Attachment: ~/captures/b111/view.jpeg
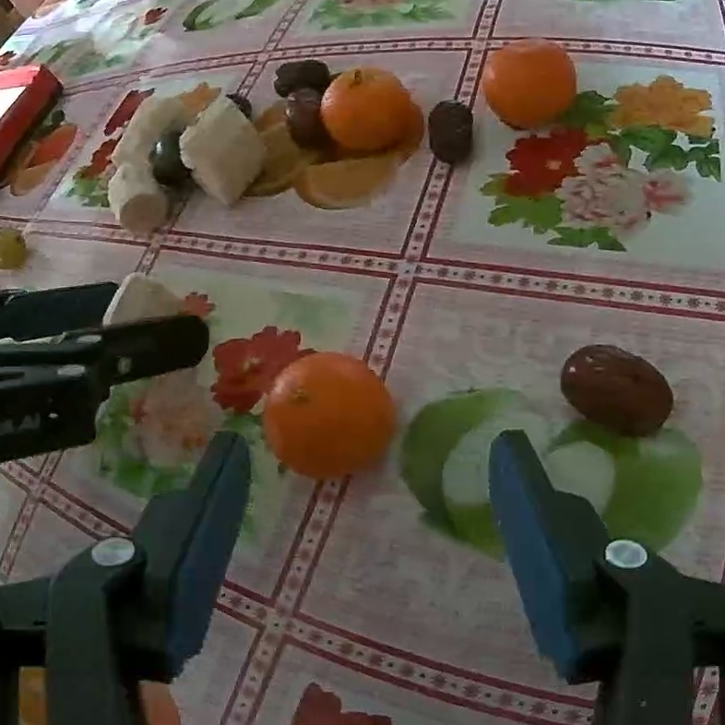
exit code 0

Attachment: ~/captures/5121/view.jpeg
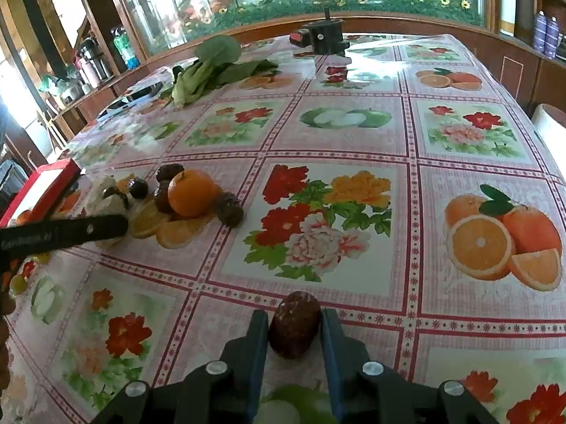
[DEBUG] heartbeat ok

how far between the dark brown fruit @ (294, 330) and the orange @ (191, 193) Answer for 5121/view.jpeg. Just about 4.6 in.
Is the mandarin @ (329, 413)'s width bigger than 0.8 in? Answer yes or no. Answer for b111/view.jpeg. Yes.
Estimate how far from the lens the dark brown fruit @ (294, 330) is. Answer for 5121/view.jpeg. I'd say 4.3 in.
